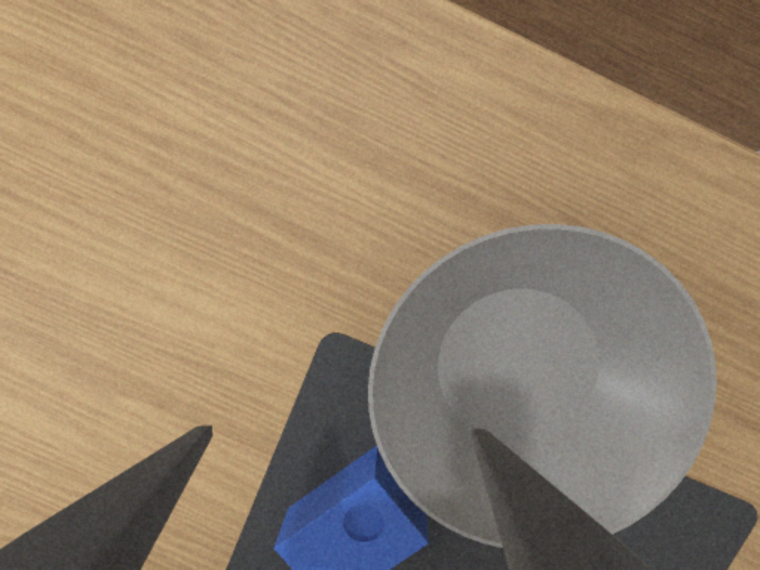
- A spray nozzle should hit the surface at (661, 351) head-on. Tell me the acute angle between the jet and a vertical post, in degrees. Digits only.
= 51
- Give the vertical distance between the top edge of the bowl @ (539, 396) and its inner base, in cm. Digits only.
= 4.4
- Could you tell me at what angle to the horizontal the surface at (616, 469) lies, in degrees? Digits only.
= 51
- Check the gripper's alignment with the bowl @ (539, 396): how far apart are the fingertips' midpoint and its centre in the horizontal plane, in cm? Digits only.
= 9.0
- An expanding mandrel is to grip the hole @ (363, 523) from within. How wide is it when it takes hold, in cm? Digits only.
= 2.2
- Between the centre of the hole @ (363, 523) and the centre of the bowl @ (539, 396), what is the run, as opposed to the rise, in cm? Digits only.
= 11.7
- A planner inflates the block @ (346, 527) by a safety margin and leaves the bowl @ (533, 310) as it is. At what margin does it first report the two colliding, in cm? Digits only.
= 1.5
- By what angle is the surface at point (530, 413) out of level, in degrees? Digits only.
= 0
